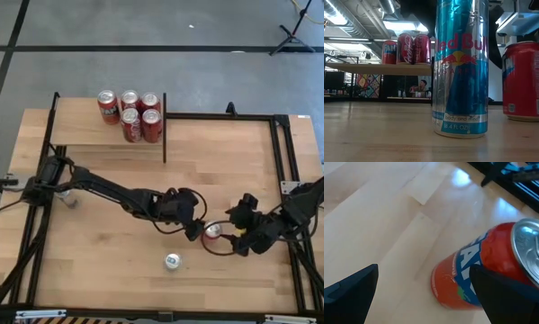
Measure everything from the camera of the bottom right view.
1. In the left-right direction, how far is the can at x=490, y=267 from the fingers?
Right 1.8 inches
